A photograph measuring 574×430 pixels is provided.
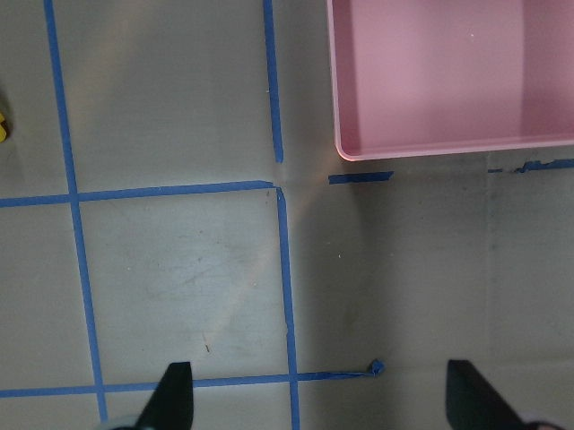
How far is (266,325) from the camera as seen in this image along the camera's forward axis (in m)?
0.504

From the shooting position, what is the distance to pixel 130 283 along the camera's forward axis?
498 mm

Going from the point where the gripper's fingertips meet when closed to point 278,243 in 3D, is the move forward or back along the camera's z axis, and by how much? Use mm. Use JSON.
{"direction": "forward", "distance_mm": 329}

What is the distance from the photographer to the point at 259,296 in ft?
1.637

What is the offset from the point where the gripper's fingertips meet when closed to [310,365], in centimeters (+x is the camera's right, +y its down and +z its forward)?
(1.4, 12.5, 35.0)

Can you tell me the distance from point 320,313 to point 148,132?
11.52 inches

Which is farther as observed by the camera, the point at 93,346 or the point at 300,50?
the point at 93,346

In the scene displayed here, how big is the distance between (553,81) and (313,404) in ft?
1.534

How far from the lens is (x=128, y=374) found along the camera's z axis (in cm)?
51.5

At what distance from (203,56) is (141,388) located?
40.5 cm

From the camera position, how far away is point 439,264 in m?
0.492

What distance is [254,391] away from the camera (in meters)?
0.516

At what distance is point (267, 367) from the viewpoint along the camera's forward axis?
1.678 ft

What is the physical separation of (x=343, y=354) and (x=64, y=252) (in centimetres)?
35.7

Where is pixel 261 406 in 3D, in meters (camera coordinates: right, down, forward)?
(-0.035, 0.237, 0.519)

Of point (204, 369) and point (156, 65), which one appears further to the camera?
point (204, 369)

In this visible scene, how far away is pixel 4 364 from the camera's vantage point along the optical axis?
51.4 centimetres

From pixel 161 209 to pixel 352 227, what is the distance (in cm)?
22.4

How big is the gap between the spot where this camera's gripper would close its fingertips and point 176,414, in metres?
0.058

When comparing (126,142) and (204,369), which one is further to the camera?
(204,369)

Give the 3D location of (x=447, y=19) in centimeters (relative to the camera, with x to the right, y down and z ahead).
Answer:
(17.1, -21.4, 44.8)

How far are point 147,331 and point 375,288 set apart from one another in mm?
281

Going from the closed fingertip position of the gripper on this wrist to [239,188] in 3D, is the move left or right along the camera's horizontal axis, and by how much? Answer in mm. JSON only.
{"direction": "left", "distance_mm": 70}

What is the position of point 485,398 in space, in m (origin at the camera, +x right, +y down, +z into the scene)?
(0.056, 0.052, 0.118)

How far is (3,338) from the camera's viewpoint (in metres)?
0.510
